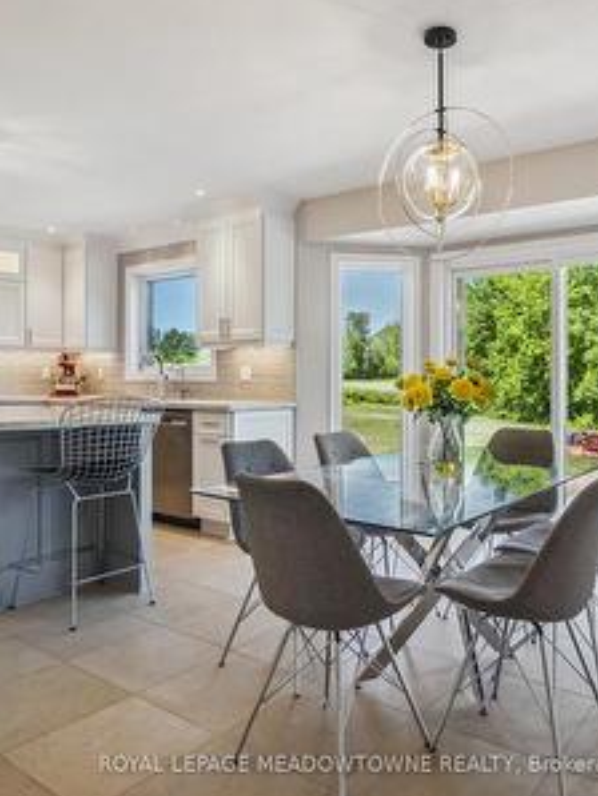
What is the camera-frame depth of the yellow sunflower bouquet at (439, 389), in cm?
263.5
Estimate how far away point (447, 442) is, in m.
2.742
